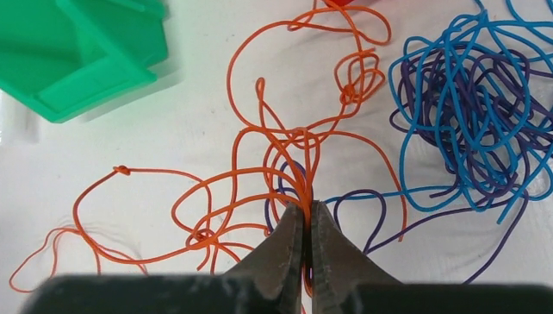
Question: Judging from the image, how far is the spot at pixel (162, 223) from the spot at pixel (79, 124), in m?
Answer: The distance from the spot at pixel (162, 223) to the spot at pixel (79, 124) is 0.131 m.

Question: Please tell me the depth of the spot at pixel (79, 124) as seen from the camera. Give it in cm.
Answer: The range from the camera to the spot at pixel (79, 124) is 35.7 cm.

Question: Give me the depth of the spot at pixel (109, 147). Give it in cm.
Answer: The spot at pixel (109, 147) has a depth from the camera of 33.7 cm.

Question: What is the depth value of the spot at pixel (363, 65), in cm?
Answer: The spot at pixel (363, 65) is at a depth of 21.4 cm.

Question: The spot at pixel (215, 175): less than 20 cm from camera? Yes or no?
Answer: no

